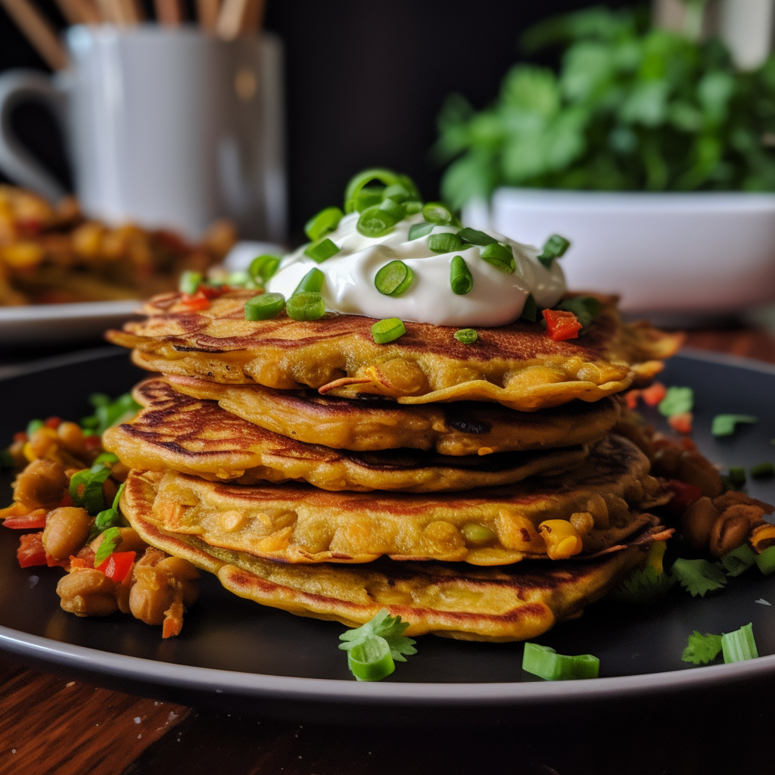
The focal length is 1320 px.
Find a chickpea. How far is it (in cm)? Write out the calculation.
Pixel: (66, 530)
Edge pixels: (51, 555), (79, 508)
Size in the image = √((79 − 51)² + (555 − 508)²) = 55 px
Actual size ≈ 1.2 cm
Depth = focal length × actual size / size in the image = 1320 × 1.2 / 55 = 28.8 cm
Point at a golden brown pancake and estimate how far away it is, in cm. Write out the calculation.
Pixel: (400, 360)
Edge pixels: (110, 337), (660, 368)
Size in the image = √((660 − 110)² + (368 − 337)²) = 551 px
Actual size ≈ 11.1 cm
Depth = focal length × actual size / size in the image = 1320 × 11.1 / 551 = 26.6 cm
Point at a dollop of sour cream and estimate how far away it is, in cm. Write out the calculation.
Pixel: (427, 278)
Edge pixels: (278, 268), (564, 289)
Size in the image = √((564 − 278)² + (289 − 268)²) = 287 px
Actual size ≈ 6.1 cm
Depth = focal length × actual size / size in the image = 1320 × 6.1 / 287 = 28.1 cm
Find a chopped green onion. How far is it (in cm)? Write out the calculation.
Pixel: (558, 664)
Edge pixels: (522, 658), (599, 670)
Size in the image = √((599 − 522)² + (670 − 658)²) = 78 px
Actual size ≈ 1.4 cm
Depth = focal length × actual size / size in the image = 1320 × 1.4 / 78 = 23.7 cm
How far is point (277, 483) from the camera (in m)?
0.277
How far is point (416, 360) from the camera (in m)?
0.262
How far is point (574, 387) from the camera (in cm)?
25.8
